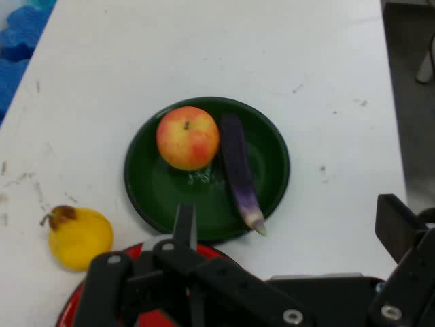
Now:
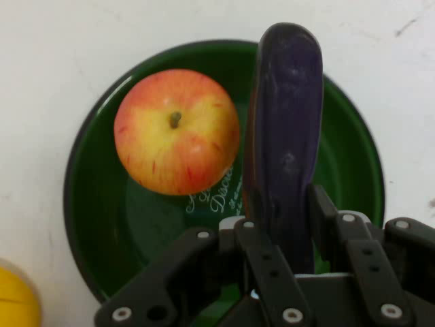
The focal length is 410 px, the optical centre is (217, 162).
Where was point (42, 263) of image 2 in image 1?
[113, 216]
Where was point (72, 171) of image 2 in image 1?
[132, 162]
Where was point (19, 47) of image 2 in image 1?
[96, 111]
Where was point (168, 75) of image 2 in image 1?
[182, 107]
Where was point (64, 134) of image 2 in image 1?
[123, 152]
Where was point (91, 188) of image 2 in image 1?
[141, 173]
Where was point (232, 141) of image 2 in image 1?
[214, 135]
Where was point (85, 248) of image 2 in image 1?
[140, 200]
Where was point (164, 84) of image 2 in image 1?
[181, 110]
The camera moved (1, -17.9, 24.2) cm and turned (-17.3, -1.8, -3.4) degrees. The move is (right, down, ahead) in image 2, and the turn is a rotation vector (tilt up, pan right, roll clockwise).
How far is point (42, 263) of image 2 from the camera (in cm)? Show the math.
Match in image 1: (113, 216)
Lens distortion: small
Without the rotation = (113, 216) rotated by (17.3, 1.8, 3.4) degrees = (127, 85)
Shift in y = 85 - 263 = -178 px
Pixels from centre = 85 - 162 = -77 px
Depth = (focal length * move down - pixels from centre * move ahead) / shift = (410 * (-17.9) - (-77) * 24.2) / (-178) = (-7339 - (-1863.4)) / (-178) = -5475.6 / (-178) = 30.8 cm
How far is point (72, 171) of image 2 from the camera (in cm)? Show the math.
Match in image 1: (132, 162)
Lens distortion: small
Without the rotation = (132, 162) rotated by (17.3, 1.8, 3.4) degrees = (146, 30)
Shift in y = 30 - 171 = -141 px
Pixels from centre = 30 - 162 = -132 px
Depth = (focal length * move down - pixels from centre * move ahead) / shift = (410 * (-17.9) - (-132) * 24.2) / (-141) = (-7339 - (-3194.4)) / (-141) = -4144.6 / (-141) = 29.4 cm
